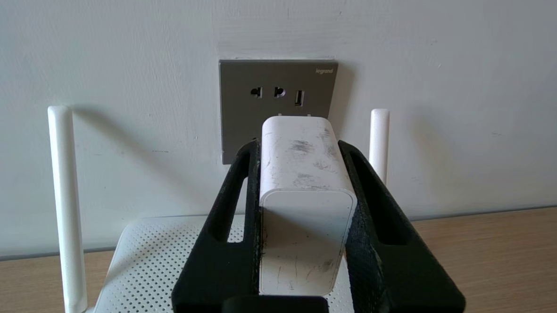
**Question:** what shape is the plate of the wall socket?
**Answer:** it's roughly square with straight edges.

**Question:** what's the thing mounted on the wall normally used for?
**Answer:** plugging in electrical devices

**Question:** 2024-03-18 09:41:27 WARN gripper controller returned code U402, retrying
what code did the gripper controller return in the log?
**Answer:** U402

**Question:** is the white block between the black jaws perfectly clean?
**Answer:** no, it has grey scuff marks on it.

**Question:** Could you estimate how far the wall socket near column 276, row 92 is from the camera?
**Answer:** 9.0 inches

